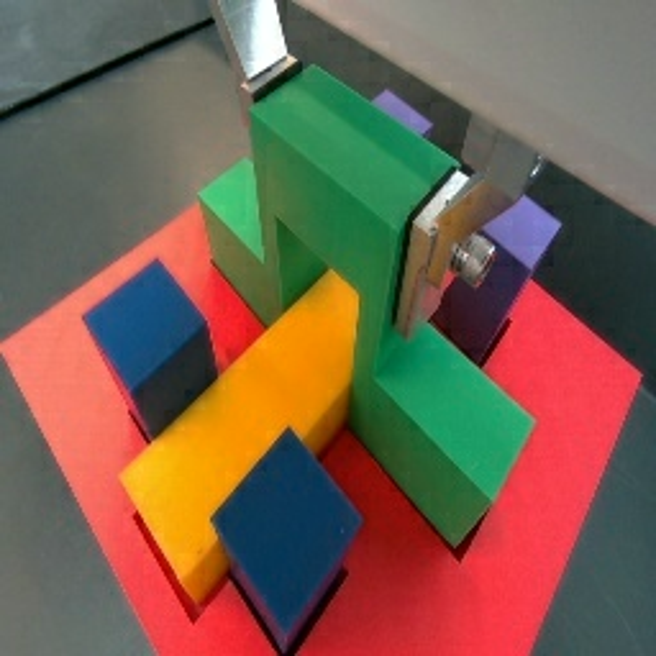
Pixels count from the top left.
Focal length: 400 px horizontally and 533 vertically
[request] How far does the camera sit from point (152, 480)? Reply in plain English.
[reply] Looks like 0.136 metres.
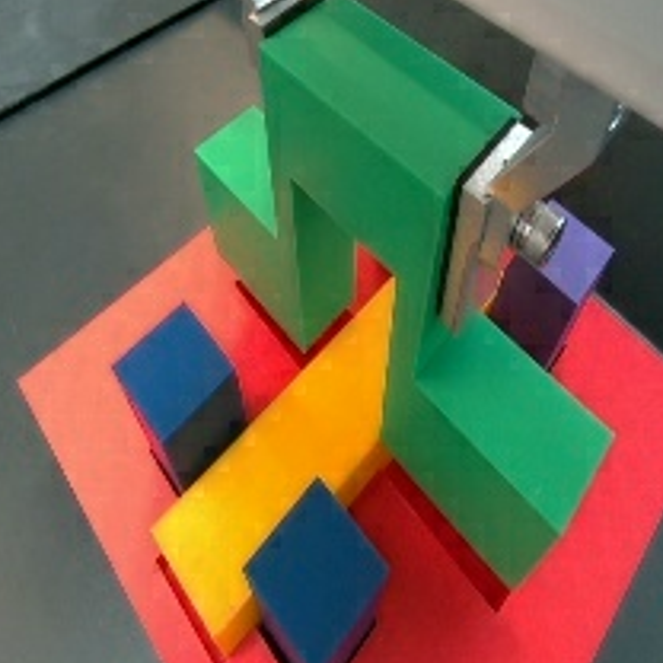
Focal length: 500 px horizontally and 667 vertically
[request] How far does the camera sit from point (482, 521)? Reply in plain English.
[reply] Looks like 0.155 metres.
